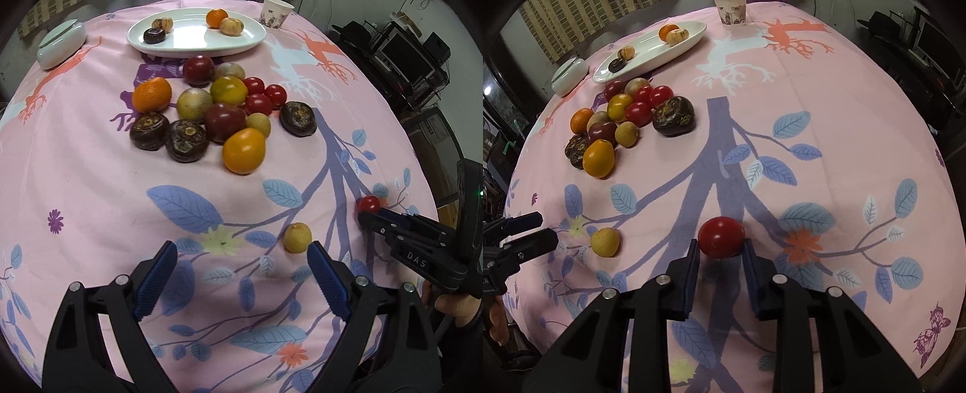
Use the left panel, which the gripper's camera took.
**Question:** How wide is the small yellow fruit at column 297, row 238 where the fingers would close on it (mm)?
**Answer:** 28 millimetres

**Question:** How far into the scene is the small yellow fruit at column 297, row 238, counting from the camera (mm)?
**Answer:** 151 millimetres

**Question:** Depth reading at the pink tabletop at column 90, row 181 (mm)?
**Answer:** 142 millimetres

